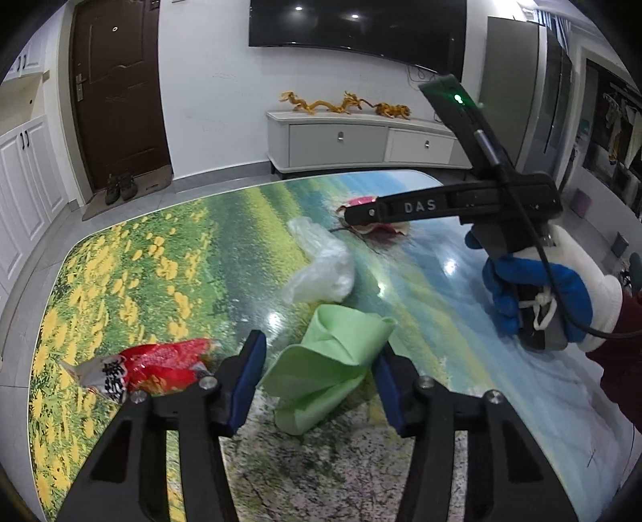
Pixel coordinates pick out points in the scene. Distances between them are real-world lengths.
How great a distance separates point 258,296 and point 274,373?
0.092 meters

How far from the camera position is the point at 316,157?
118.6 centimetres

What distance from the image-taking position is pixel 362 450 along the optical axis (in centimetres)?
10.6

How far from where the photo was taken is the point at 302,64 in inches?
40.37

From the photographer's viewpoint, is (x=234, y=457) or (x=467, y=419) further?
(x=234, y=457)

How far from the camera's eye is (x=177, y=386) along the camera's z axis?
10.7 cm

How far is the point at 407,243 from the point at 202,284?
0.192 m

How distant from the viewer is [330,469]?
0.322ft

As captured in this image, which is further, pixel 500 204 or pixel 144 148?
pixel 144 148

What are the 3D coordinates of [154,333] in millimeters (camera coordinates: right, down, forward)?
(-121, 46, 149)

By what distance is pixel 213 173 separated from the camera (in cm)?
131.9

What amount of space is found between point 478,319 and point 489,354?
3.3cm

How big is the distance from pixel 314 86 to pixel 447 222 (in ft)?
4.393

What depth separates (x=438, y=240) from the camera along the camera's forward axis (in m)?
0.242

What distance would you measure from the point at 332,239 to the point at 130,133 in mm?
2128

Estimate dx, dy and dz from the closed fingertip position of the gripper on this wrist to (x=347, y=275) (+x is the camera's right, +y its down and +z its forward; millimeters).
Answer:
(20, -31, 39)

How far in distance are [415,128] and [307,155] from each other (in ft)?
2.330

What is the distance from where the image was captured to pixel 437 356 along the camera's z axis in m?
0.148

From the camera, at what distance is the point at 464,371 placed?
138 millimetres

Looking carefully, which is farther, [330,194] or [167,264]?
[330,194]

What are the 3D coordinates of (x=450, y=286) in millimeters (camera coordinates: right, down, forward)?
(116, 14, 195)

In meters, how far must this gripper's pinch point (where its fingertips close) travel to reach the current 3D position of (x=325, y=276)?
0.041

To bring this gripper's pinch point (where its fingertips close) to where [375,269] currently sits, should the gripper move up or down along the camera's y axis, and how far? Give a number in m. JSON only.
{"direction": "up", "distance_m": 0.036}

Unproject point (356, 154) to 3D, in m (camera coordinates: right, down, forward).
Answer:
(0.215, -0.643, 1.251)

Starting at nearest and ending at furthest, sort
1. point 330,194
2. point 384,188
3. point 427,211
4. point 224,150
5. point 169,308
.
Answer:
point 427,211 → point 169,308 → point 330,194 → point 384,188 → point 224,150

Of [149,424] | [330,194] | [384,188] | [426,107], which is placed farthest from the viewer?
[426,107]

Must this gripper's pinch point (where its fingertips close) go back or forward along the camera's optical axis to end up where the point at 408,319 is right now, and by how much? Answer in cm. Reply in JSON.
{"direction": "forward", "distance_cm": 3.9}
